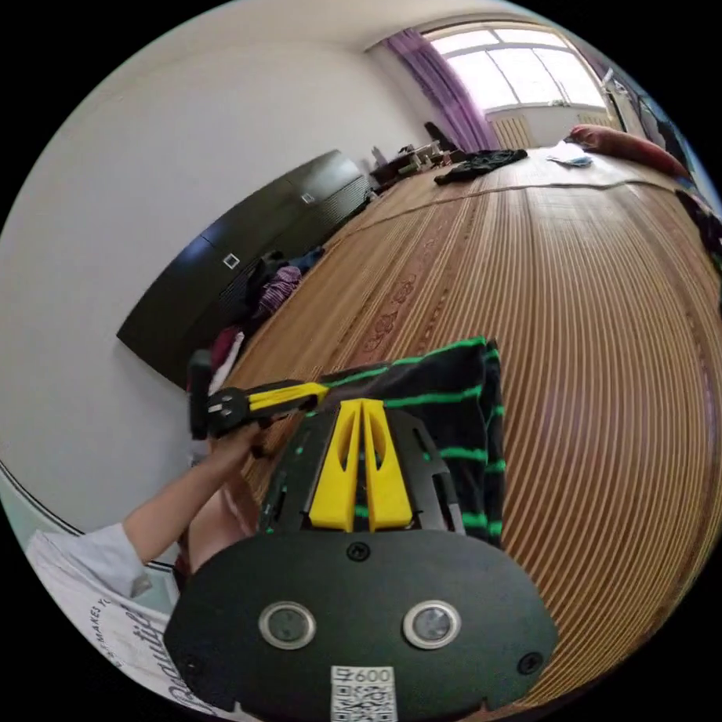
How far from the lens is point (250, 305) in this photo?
40.88 inches

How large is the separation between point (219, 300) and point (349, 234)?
82.9cm

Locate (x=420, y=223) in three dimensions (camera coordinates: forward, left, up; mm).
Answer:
(643, -197, 456)

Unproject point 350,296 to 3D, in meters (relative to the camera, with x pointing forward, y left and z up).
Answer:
(0.591, 0.029, 0.176)

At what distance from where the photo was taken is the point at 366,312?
49.2 centimetres

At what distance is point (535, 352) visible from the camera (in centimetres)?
22.0

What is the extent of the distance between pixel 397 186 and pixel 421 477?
205.7 cm

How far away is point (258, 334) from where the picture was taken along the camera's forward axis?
865 mm

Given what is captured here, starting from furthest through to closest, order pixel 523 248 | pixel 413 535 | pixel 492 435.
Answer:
pixel 523 248
pixel 492 435
pixel 413 535

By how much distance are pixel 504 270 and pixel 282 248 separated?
4.580ft

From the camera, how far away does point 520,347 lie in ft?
0.776

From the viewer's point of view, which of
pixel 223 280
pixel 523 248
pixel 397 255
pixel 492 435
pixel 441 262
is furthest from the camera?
pixel 223 280

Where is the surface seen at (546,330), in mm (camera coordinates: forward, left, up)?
(225, -238, 43)

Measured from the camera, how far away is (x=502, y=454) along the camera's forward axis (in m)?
0.178

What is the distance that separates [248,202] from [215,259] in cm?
46.0

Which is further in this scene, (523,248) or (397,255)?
(397,255)

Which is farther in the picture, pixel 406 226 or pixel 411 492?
pixel 406 226

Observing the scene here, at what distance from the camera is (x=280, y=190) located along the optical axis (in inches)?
49.49

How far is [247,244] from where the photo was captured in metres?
1.181

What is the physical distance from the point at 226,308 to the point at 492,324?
52.55 inches

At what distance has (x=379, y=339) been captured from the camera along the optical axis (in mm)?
405

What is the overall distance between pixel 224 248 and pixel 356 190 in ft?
4.184

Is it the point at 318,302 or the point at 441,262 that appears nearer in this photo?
the point at 441,262
